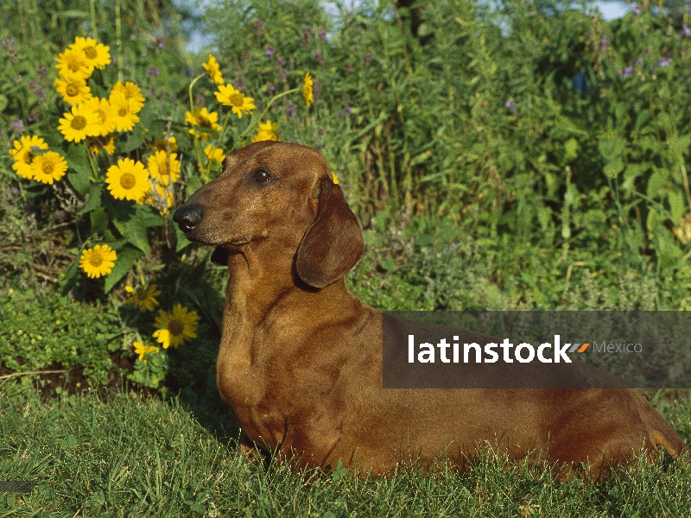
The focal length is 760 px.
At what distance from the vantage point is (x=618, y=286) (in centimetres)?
501

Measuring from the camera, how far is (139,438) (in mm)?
3222

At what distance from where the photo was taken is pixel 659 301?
15.7 feet

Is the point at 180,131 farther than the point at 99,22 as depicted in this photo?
No

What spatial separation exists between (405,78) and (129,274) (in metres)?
2.40

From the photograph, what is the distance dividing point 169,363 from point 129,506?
55.5 inches

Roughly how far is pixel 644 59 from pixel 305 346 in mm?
3780

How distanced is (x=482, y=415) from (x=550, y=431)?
281 mm

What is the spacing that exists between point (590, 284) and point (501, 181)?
3.73 feet

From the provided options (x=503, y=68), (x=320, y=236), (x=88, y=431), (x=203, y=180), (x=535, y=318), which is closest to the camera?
(x=320, y=236)

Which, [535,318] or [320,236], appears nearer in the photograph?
[320,236]

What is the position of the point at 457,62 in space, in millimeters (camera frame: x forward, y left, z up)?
(5325, -787, 1382)

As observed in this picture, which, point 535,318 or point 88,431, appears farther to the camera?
point 535,318

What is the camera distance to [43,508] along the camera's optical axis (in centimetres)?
258

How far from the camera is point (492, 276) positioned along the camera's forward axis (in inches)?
210

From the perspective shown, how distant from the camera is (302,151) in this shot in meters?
2.82

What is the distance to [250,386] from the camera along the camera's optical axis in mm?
2681

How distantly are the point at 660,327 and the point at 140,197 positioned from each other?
10.1 ft

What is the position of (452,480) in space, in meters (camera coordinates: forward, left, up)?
(2.82, -0.40, -0.83)

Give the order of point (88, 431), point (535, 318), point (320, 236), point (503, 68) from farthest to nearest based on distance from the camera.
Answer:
1. point (503, 68)
2. point (535, 318)
3. point (88, 431)
4. point (320, 236)

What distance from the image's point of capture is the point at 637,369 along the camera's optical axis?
4.44 meters

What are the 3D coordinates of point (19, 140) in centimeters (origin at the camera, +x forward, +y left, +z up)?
(462, 199, 73)

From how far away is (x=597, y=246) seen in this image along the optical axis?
5459 mm
